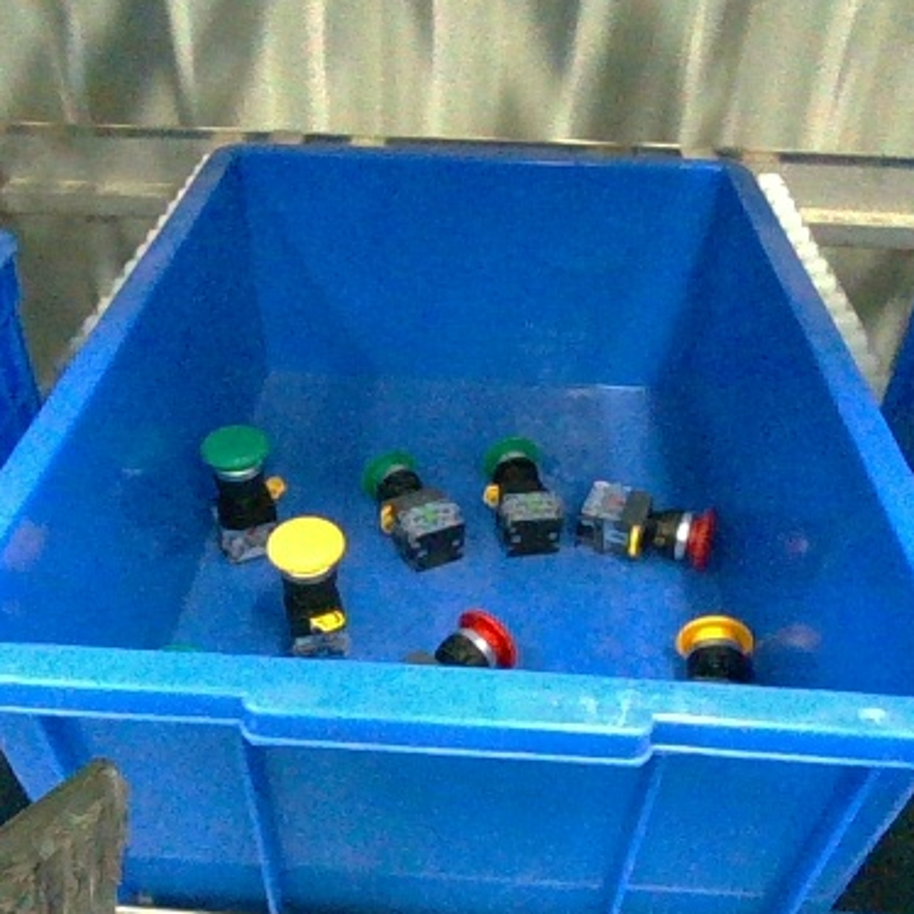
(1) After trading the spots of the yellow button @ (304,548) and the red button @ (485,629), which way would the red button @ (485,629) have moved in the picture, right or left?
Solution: left
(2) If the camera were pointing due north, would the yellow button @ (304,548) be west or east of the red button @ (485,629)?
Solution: west
